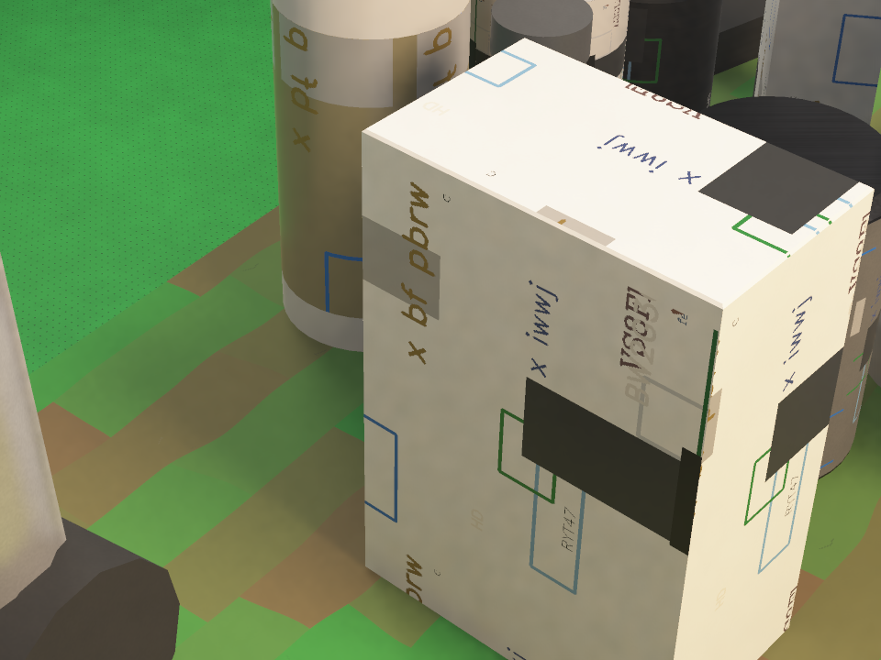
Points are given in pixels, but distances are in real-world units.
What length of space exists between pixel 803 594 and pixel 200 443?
0.664 ft

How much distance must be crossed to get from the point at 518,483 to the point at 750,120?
151mm

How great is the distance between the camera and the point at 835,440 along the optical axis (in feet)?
1.964

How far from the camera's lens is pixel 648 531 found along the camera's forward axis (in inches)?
18.71

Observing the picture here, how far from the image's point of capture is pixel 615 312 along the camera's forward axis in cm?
44.5

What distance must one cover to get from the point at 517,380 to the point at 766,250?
0.079 meters

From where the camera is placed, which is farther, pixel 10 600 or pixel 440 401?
pixel 440 401

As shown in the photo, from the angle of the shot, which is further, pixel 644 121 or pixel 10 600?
pixel 644 121

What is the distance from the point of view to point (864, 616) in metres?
0.563

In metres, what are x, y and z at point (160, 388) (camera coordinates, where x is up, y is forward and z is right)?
(-0.020, 0.642, -0.097)

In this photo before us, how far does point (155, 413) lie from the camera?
0.631 meters

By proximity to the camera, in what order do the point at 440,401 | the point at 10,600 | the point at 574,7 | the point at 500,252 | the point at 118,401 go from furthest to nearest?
the point at 118,401, the point at 574,7, the point at 440,401, the point at 500,252, the point at 10,600

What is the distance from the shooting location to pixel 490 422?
498 millimetres

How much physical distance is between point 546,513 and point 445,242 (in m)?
0.081

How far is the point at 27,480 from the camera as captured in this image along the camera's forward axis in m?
0.382

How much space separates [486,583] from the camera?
535mm

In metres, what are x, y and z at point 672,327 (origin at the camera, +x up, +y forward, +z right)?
(0.001, 0.435, 0.054)

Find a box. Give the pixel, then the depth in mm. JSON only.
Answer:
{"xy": [596, 362], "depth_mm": 458}
